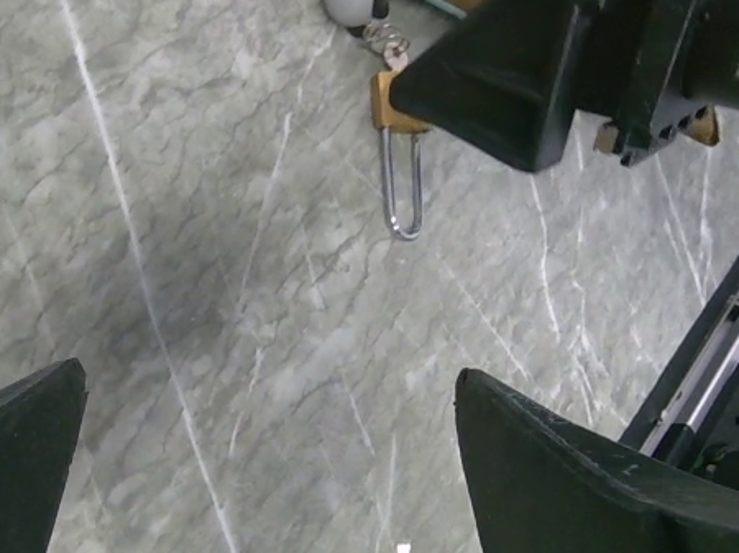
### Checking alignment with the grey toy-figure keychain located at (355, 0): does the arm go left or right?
Right

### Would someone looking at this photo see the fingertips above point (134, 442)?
Yes

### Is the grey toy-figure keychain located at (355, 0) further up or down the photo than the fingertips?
Up

